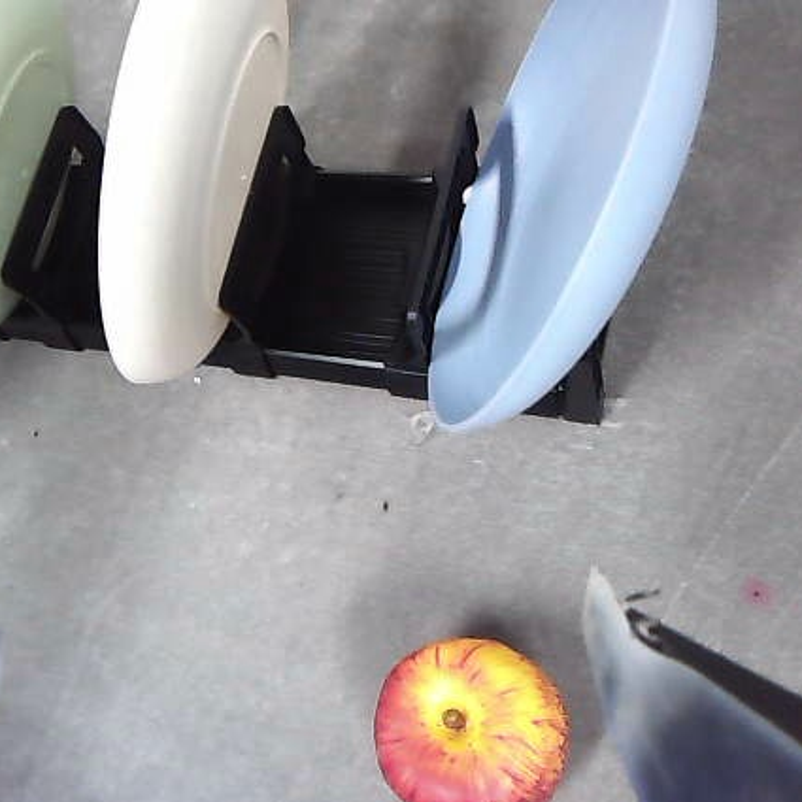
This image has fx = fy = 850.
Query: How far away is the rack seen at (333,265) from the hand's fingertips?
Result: 34.1 cm
